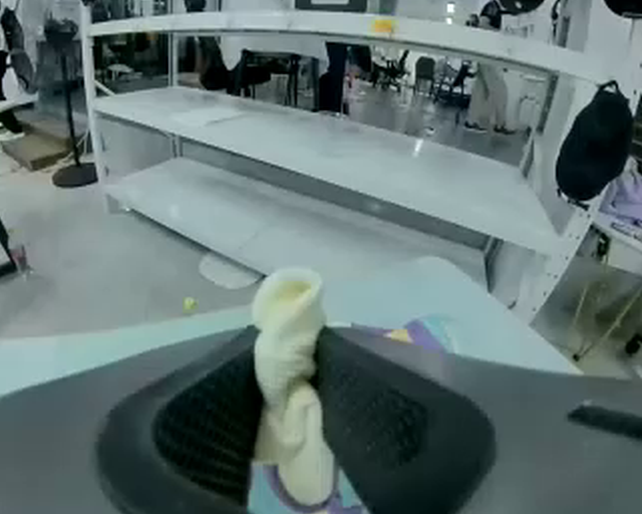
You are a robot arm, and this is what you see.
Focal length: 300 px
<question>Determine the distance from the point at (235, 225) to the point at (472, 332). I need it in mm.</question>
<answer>1109</answer>
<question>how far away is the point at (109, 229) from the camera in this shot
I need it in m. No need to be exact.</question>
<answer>1.37</answer>
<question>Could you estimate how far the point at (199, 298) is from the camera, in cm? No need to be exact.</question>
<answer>117</answer>
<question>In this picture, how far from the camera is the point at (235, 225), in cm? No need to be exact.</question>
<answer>130</answer>
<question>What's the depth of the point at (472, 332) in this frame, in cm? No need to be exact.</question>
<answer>37</answer>
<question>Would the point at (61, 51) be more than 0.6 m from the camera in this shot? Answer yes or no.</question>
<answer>Yes</answer>
